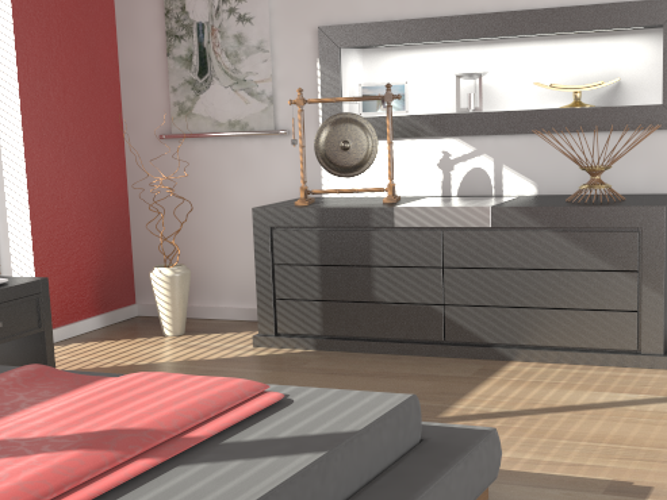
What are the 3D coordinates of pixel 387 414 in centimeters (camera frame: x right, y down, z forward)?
(13, 39, 284)

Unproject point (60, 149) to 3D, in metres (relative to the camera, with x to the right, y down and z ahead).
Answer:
(-1.27, -0.47, 5.54)

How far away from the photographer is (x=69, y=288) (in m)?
5.61

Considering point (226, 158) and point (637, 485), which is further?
point (226, 158)

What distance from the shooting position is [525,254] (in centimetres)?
468

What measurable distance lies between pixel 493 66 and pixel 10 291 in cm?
240

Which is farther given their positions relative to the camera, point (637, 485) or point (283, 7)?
point (283, 7)

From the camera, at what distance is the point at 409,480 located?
2708 mm

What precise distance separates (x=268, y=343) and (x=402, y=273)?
0.70 meters

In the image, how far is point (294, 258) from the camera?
201 inches

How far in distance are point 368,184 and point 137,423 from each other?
9.97ft

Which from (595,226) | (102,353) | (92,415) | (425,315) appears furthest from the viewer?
(102,353)

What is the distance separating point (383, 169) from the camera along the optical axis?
18.0 feet

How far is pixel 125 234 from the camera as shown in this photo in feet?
19.8

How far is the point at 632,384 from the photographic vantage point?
4.30 m

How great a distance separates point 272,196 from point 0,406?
2928 millimetres

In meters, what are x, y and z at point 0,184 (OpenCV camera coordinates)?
(-1.51, -0.30, 5.38)

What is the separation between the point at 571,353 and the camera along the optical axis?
4.64m

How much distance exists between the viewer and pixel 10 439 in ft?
8.28

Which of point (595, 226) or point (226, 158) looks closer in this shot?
point (595, 226)

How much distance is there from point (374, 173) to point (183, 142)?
39.9 inches

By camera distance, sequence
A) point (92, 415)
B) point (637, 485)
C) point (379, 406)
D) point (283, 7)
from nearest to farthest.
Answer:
point (92, 415) < point (379, 406) < point (637, 485) < point (283, 7)

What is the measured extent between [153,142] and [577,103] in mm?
2067
